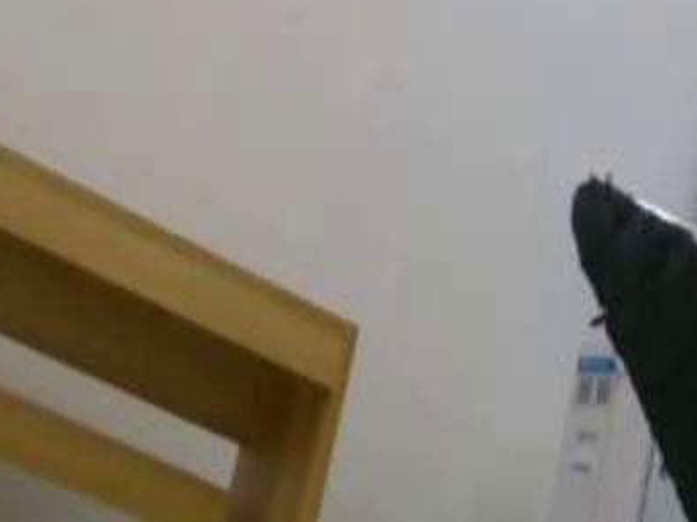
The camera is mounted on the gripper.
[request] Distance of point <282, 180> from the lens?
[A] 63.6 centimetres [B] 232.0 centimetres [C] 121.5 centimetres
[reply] [B] 232.0 centimetres
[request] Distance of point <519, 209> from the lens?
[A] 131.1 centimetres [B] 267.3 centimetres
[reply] [B] 267.3 centimetres
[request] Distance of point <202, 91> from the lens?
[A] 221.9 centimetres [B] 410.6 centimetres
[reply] [A] 221.9 centimetres
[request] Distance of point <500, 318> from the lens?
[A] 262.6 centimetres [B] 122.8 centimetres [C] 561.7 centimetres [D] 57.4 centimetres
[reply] [A] 262.6 centimetres
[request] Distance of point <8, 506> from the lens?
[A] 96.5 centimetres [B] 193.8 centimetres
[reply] [B] 193.8 centimetres
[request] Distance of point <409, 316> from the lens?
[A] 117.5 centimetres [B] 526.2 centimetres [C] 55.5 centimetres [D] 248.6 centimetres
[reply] [D] 248.6 centimetres
